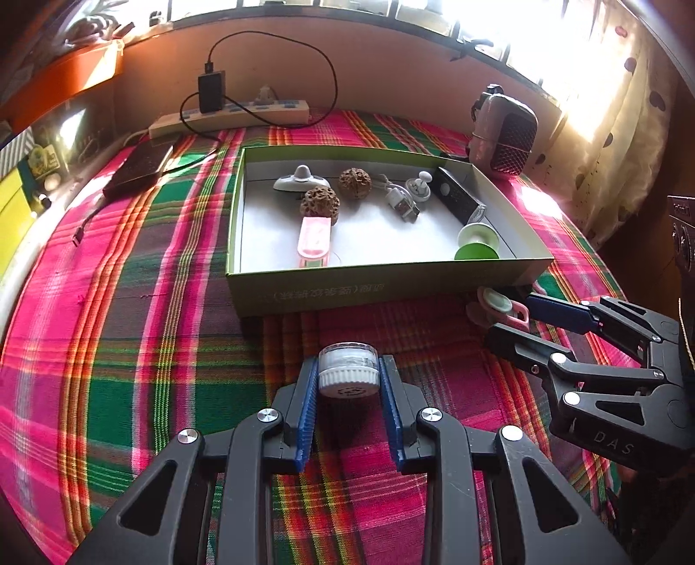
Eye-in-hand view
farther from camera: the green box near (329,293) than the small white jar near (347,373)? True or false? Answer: true
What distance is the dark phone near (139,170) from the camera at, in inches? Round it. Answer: Somewhere near 8in.
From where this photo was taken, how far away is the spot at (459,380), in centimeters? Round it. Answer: 14cm from the camera.
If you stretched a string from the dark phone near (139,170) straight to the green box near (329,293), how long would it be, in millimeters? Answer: Best guess: 264mm.
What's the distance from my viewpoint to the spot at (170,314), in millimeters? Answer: It's roughly 133mm from the lens.
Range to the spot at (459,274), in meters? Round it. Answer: Depth: 0.15m.
